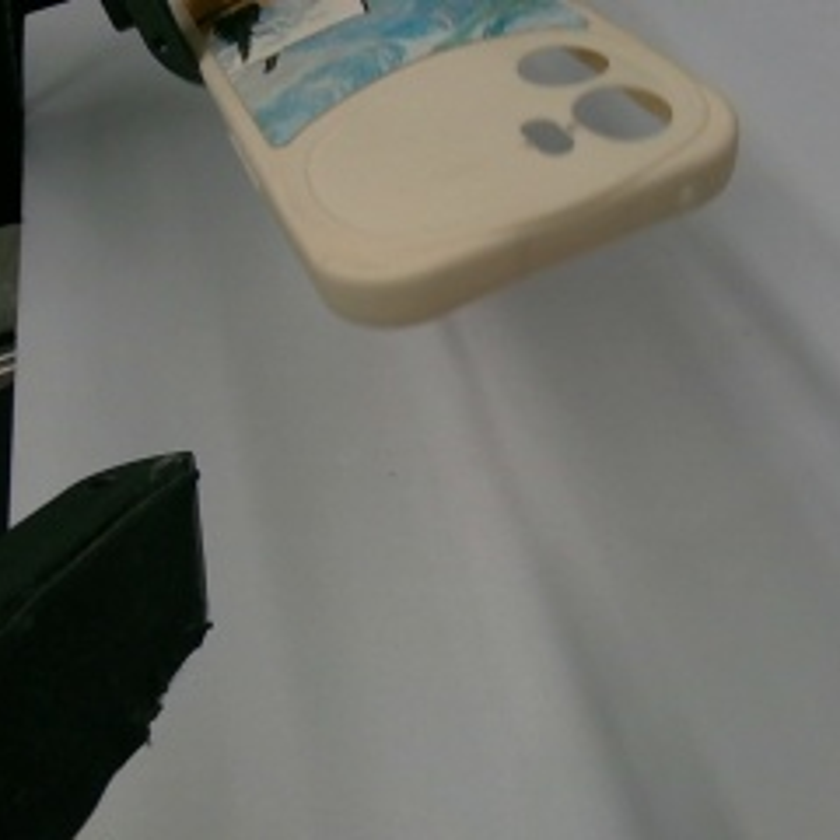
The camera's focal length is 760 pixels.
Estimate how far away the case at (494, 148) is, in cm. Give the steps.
Real size ~ 9.0 cm
Opposite edges: (252, 181), (734, 116)
Size in the image = sqrt((734 - 252)**2 + (181 - 116)**2) = 486 px
Distance from the camera = focal length * real size / size in the image = 760 * 9.0 / 486 = 14.1 cm
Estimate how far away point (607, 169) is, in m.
0.13
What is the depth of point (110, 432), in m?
0.28
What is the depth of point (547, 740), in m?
0.20
